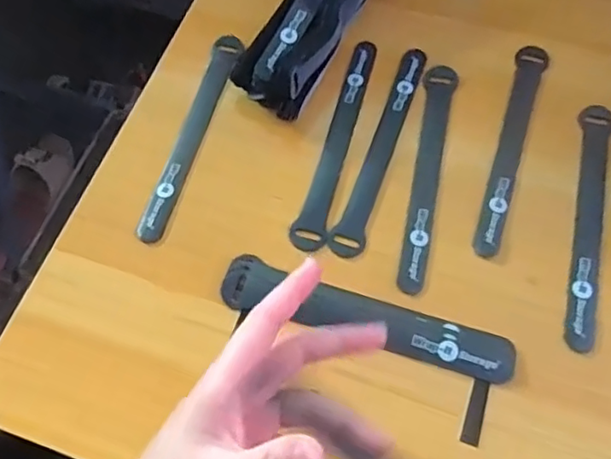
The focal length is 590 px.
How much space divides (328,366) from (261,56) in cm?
24.7

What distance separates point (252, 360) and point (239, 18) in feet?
1.213

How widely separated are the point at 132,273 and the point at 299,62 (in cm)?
20.5

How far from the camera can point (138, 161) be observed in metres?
0.463

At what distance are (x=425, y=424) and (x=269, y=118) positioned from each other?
28.2 cm

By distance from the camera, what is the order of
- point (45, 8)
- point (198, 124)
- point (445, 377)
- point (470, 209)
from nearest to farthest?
point (445, 377)
point (470, 209)
point (198, 124)
point (45, 8)

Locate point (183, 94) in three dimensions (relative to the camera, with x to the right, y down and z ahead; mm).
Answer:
(-104, -114, 499)

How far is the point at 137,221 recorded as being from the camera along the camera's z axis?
444 millimetres

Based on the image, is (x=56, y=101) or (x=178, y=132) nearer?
(x=178, y=132)

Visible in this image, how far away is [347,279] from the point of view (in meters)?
0.418

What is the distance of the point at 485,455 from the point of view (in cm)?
36.6

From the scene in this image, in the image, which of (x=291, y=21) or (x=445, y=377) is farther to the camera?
(x=291, y=21)

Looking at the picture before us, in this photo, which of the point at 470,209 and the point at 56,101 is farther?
the point at 56,101

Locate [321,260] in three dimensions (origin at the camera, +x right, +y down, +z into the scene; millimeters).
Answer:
(11, 22, 426)

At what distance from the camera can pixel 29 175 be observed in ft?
3.291

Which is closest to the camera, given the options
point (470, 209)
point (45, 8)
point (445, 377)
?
point (445, 377)

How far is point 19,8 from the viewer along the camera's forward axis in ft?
3.309

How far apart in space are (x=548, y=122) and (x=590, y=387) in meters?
0.213

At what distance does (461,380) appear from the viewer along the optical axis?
0.386 metres

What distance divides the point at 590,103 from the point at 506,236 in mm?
151

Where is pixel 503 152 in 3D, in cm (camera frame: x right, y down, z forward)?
(15.7, -6.1, 46.7)

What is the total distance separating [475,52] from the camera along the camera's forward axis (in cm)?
52.1

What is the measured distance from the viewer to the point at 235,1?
0.555 m
